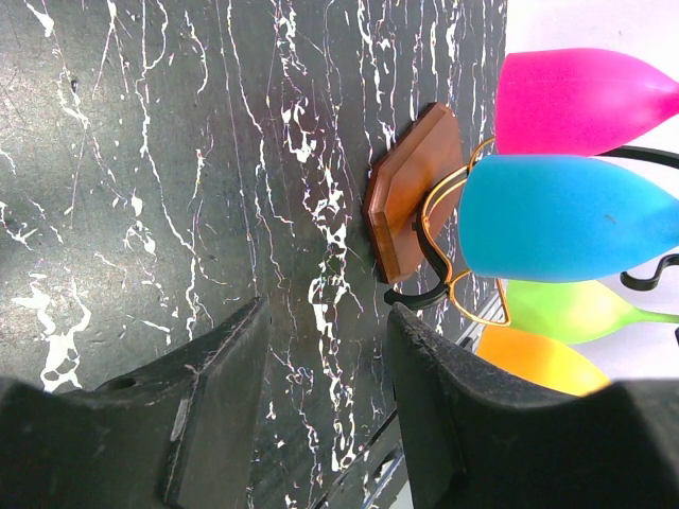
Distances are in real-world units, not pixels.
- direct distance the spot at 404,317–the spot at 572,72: 26 centimeters
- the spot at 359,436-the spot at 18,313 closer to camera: the spot at 18,313
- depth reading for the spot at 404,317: 12 centimeters
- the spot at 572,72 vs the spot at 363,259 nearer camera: the spot at 572,72
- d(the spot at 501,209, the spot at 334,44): 18 centimeters
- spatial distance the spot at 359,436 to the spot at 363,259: 19 centimeters
